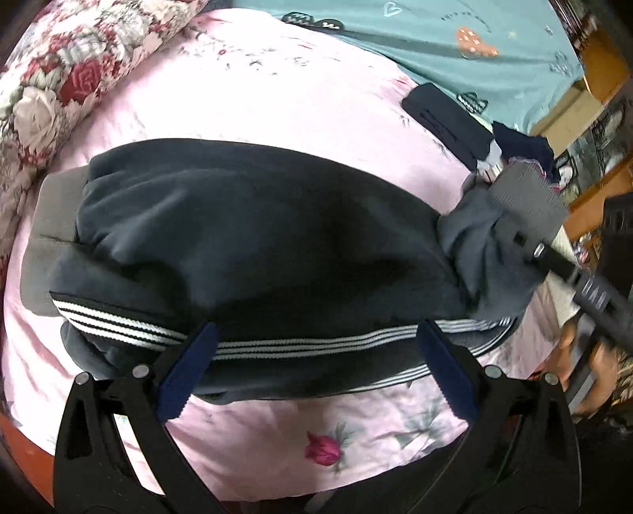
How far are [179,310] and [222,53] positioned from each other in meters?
0.433

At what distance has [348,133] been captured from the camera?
0.321m

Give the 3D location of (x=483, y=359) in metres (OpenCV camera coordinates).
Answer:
(0.197, 0.127, 0.216)

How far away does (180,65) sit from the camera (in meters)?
0.256

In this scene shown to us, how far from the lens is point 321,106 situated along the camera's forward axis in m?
0.328

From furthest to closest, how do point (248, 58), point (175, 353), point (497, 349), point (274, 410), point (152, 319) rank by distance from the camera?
1. point (248, 58)
2. point (497, 349)
3. point (274, 410)
4. point (152, 319)
5. point (175, 353)

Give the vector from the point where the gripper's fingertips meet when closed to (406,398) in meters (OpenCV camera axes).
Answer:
(0.077, 0.091, 0.039)

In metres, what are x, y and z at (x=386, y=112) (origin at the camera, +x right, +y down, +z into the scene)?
(0.135, -0.270, 0.404)

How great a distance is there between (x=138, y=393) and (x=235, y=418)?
0.097 metres

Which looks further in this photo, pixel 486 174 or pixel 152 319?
pixel 486 174

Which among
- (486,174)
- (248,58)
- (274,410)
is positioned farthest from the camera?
(486,174)

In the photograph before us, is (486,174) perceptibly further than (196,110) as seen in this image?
Yes

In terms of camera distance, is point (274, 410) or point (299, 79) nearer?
point (274, 410)

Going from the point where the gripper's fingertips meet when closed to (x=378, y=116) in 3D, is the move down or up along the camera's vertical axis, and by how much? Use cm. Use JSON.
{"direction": "up", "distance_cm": 27.8}

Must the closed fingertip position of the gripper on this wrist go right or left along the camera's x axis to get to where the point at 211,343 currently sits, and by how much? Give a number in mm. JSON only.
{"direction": "left", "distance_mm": 47}

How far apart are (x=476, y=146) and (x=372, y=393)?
551 millimetres

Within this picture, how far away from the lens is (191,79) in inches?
9.96

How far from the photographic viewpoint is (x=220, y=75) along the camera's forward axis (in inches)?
10.87

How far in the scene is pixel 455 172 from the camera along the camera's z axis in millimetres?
423

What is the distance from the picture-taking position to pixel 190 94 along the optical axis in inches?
9.51

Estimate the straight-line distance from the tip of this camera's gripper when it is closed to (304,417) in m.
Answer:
0.081

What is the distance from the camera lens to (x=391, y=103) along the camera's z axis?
16.96 inches

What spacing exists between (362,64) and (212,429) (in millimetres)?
695

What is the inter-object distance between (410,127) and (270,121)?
0.990ft

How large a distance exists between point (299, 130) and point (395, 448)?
1.171 feet

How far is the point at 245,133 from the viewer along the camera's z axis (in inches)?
9.74

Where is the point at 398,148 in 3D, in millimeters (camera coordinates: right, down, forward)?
(135, -171, 361)
